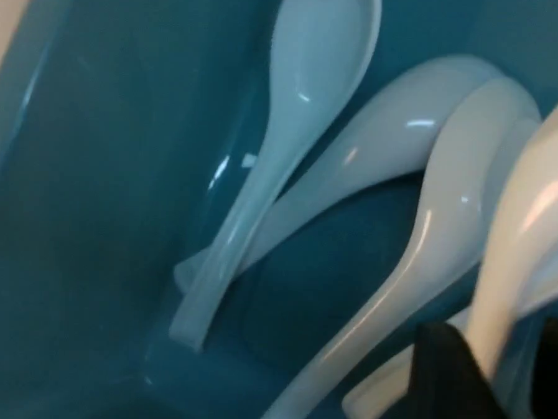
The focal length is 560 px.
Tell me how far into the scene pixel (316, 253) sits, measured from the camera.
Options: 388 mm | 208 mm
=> 208 mm
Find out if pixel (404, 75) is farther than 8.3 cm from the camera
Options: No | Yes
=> Yes
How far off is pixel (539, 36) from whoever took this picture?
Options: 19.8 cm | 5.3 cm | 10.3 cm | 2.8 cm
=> 19.8 cm
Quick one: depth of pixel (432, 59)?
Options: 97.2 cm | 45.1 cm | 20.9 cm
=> 20.9 cm
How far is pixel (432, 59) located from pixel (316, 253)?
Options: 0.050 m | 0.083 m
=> 0.083 m
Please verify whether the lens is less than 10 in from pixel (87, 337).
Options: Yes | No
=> Yes
